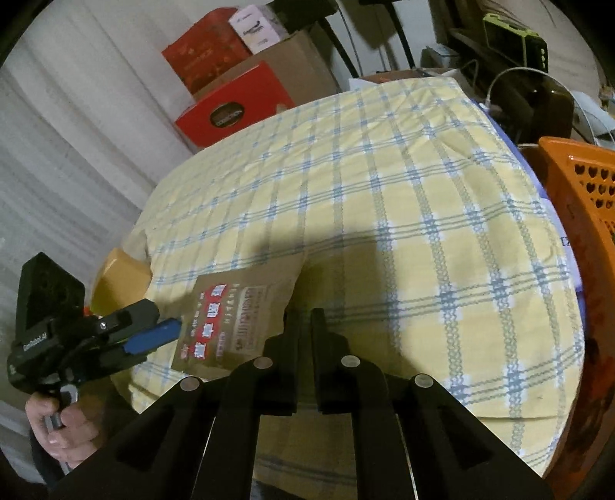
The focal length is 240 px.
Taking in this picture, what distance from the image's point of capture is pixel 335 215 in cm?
16.1

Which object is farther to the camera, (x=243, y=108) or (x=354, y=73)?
(x=354, y=73)

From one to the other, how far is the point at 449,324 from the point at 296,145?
219mm

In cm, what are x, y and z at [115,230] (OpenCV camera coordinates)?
(-47.3, -6.2, 46.0)

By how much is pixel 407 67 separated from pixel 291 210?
991 mm

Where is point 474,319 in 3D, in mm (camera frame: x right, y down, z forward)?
(82, 31, 88)

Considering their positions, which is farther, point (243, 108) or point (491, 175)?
point (243, 108)

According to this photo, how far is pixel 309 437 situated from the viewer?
0.092 m

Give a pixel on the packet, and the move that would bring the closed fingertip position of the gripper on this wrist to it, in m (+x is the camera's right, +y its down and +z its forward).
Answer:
(238,312), offset (-0.042, 0.000, 0.017)

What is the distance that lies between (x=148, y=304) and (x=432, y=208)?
18.6cm

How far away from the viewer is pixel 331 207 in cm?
16.6

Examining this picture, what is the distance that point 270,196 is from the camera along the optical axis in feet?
0.677

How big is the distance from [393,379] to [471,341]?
0.156 feet

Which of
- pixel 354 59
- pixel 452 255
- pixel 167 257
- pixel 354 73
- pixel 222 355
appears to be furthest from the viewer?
pixel 354 59

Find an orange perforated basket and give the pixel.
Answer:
(584, 192)

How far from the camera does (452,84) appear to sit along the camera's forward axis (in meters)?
0.172

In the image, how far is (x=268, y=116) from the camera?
0.557 m

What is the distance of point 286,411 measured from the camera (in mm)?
65

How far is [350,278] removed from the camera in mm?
132
